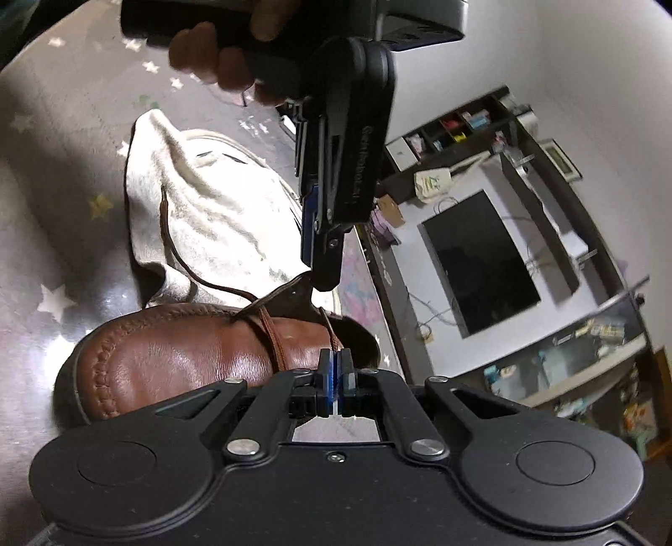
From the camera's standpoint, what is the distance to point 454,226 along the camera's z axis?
2424mm

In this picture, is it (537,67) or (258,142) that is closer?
(258,142)

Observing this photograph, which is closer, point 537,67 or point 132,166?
point 132,166

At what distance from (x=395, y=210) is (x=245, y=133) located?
225.2 cm

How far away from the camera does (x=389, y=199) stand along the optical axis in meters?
2.563

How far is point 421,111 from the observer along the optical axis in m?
2.306

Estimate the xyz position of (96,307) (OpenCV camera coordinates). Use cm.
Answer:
(-15.1, 1.8, 15.3)

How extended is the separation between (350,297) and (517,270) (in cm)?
205.7

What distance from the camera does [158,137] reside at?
25.2 centimetres

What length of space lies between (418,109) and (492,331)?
1879mm

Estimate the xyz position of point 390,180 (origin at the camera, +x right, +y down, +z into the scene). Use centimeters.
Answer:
(45.7, -82.7, 253.0)

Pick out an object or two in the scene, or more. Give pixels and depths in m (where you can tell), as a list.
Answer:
- shoe (176, 357): 0.146 m
- brown lace (331, 331)

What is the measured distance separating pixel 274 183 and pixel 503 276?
7.086 feet

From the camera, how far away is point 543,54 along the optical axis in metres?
1.722

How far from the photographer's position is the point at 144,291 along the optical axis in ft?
0.632

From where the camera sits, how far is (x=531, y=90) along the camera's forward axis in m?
2.108

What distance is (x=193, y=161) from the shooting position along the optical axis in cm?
29.6

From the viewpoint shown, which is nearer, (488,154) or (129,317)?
(129,317)
